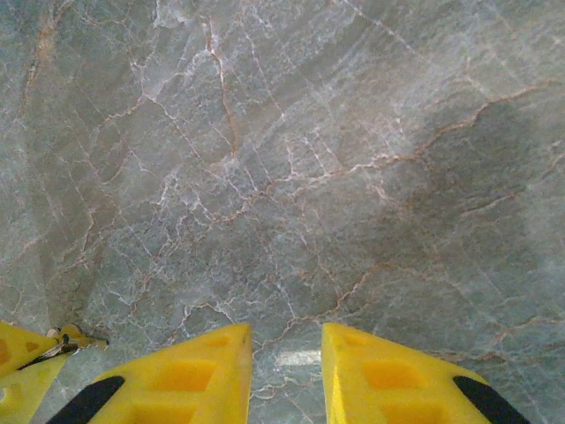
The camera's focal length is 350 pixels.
Taking depth into account, what's the distance between pixel column 171, row 140 and pixel column 456, row 176, in cm?
9.0 centimeters
Which one is more in the foreground, pixel column 439, row 87 or pixel column 302, row 321?
Pixel column 439, row 87
How far off is pixel column 438, row 60 from whoever took this picture, in cm?
8.1 centimeters
depth from camera for pixel column 171, row 140
(Unit: cm)
11.9 centimeters
I need to know which of pixel column 81, row 331 and pixel column 243, row 32 is farther from the camera.
Pixel column 81, row 331
What distance is pixel column 456, row 176 from the camera at, in cm?
8.3 centimeters
Estimate, in the real 3D scene, the distance from pixel column 81, row 331 to pixel column 243, row 32. (Unit: cm)
14.9 centimeters
